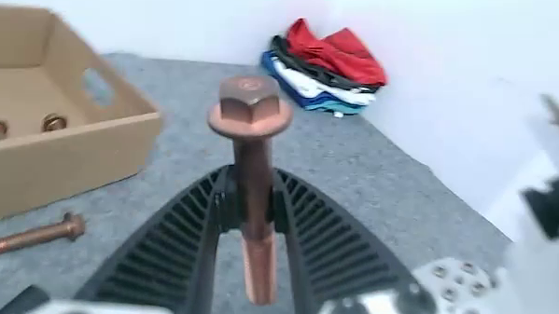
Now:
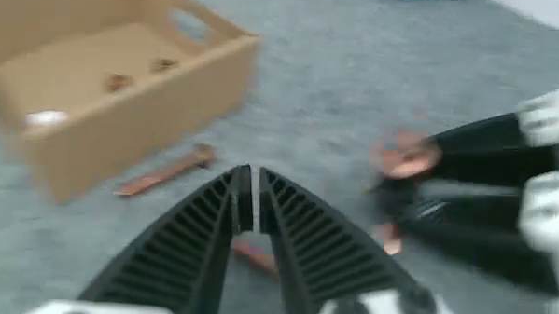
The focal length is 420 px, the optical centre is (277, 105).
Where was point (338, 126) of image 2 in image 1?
hidden
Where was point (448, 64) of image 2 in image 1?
[330, 176]
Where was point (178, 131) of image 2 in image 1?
[52, 194]
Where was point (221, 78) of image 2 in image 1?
[114, 148]
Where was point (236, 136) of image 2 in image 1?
[114, 210]
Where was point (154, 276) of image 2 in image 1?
on the gripper
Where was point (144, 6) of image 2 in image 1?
[51, 57]
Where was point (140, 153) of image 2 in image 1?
[2, 210]
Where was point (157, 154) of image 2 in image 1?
[20, 214]
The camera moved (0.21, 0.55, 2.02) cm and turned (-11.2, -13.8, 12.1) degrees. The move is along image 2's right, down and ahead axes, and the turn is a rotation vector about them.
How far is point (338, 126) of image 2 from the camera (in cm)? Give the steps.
In image 1: hidden, so can't triangulate
Depth ~ 38.1 cm
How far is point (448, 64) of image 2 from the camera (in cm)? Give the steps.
In image 1: (330, 176)
Lens distortion: small
Without the rotation = (330, 176) rotated by (11.2, 13.8, -12.1) degrees = (442, 71)
Disparity in y = 71 - 64 = 7 px, too small to triangulate
Depth ~ 49.0 cm
